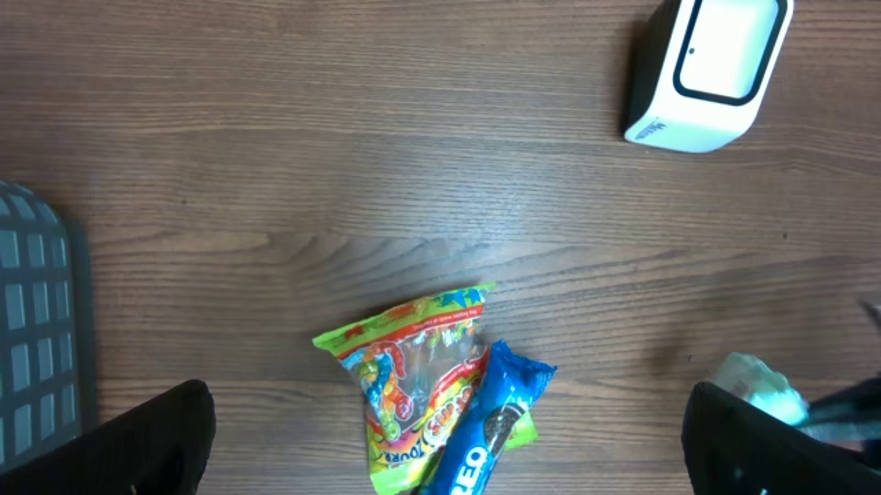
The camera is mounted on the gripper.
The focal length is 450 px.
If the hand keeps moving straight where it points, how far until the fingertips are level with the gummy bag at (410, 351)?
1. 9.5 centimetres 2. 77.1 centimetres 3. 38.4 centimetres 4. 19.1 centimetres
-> 4
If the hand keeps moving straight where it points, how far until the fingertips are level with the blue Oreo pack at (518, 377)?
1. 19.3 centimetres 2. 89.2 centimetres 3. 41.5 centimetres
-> 1
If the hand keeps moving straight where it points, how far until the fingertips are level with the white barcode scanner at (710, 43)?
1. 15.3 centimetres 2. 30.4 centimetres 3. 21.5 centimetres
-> 2
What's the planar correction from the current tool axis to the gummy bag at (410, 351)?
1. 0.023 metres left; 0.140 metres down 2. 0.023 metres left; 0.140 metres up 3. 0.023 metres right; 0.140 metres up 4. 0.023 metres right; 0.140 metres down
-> 1
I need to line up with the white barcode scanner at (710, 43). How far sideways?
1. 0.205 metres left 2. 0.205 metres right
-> 2
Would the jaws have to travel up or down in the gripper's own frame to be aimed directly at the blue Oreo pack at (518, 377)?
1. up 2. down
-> 2
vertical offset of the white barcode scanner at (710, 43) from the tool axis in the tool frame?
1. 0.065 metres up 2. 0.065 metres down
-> 1
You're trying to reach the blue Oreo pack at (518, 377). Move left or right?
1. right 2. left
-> 1
